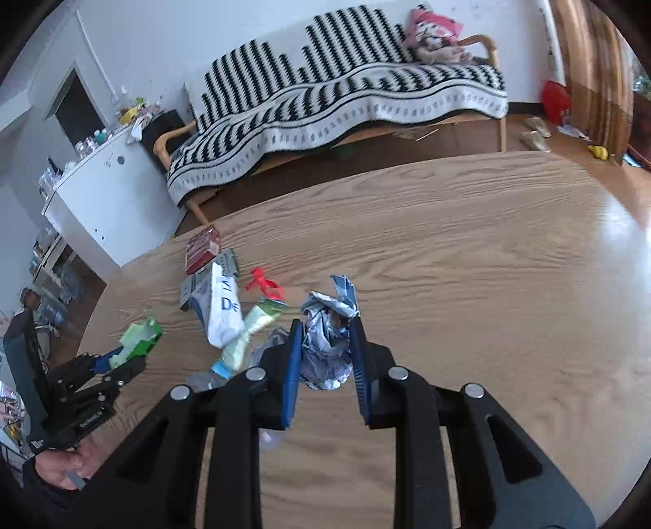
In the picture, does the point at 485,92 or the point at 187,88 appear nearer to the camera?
the point at 485,92

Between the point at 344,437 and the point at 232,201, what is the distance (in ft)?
5.307

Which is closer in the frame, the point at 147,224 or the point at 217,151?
the point at 217,151

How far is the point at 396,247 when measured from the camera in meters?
0.260

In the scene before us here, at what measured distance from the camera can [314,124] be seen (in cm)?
83.3

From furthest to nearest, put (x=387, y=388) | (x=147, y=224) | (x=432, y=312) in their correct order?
(x=147, y=224) → (x=432, y=312) → (x=387, y=388)

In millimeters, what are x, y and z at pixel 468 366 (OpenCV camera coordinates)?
(110, 78, 160)

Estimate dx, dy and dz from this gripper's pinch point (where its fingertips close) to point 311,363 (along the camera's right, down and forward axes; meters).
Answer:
(-0.010, 0.016, -0.003)

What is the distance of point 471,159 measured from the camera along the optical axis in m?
0.318

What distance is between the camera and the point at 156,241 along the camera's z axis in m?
1.348

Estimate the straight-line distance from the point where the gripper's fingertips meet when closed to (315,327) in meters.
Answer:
0.009

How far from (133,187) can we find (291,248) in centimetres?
154.6

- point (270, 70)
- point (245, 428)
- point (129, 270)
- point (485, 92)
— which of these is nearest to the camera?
point (245, 428)

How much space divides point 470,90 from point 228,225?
0.985 meters

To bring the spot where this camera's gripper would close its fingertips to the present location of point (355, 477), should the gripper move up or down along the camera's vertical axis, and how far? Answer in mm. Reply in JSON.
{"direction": "down", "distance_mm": 119}

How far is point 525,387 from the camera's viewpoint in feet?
0.422

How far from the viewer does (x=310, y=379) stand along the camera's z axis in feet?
0.424

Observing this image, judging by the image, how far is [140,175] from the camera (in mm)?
1233

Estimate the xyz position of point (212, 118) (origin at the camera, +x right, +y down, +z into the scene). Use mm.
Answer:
(-701, -905, 1205)

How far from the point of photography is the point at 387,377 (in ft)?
0.245

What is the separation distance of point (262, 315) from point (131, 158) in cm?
170.0

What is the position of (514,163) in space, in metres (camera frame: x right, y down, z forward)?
(0.292, -0.161, 0.283)

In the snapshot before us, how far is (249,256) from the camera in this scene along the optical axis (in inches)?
13.13

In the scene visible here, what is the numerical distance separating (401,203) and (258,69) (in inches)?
54.06

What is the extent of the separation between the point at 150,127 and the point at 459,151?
1893mm

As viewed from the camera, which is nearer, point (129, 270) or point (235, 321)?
point (235, 321)

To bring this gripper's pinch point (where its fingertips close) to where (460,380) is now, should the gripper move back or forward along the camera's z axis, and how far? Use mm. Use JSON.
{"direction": "forward", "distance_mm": 27}
